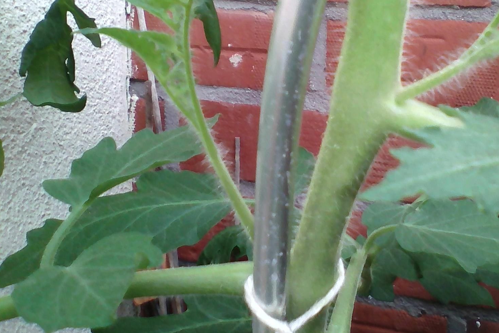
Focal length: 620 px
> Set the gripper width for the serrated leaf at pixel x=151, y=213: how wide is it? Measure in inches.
Approximately 1.4 inches.
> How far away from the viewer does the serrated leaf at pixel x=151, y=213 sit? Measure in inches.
10.7 inches, roughly.
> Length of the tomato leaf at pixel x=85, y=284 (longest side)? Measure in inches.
Somewhere around 1.9 inches.
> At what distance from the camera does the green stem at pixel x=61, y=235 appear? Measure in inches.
I'd estimate 8.9 inches.
